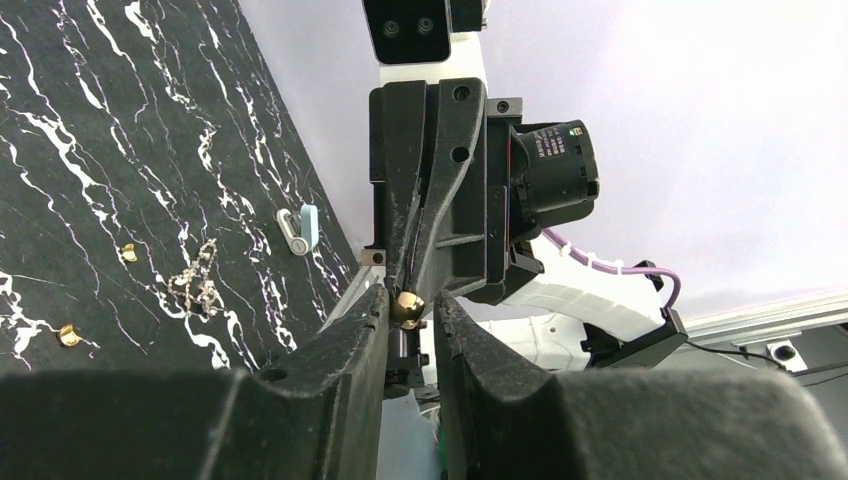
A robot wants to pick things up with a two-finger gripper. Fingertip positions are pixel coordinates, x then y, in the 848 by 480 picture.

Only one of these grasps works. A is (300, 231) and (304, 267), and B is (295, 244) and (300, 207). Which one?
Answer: B

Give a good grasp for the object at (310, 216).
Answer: [[291, 201], [312, 258]]

